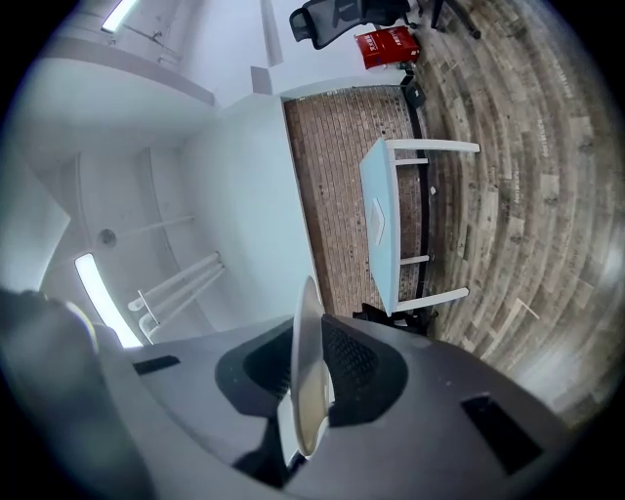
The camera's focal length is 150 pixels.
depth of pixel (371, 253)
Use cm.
around 158.1 centimetres

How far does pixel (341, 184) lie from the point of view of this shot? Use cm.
around 156.2 centimetres

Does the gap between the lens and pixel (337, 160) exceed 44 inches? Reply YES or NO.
YES

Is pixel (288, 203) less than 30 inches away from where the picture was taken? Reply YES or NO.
NO

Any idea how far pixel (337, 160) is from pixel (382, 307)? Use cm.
around 208.1 centimetres

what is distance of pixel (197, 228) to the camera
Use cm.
around 190.7 centimetres

